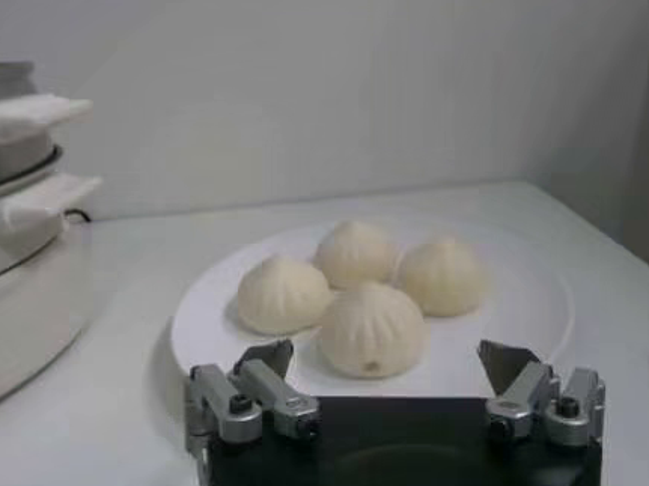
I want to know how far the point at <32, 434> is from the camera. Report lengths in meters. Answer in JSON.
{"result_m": 0.337}

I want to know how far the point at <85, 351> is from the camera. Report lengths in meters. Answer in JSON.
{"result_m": 0.418}

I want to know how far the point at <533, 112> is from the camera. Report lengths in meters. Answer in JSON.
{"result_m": 0.659}

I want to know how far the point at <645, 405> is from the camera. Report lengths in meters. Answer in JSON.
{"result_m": 0.307}

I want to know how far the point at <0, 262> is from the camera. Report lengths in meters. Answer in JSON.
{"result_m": 0.347}

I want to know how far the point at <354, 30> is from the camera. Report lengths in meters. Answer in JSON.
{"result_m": 0.614}

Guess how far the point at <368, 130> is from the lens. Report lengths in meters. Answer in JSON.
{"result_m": 0.665}

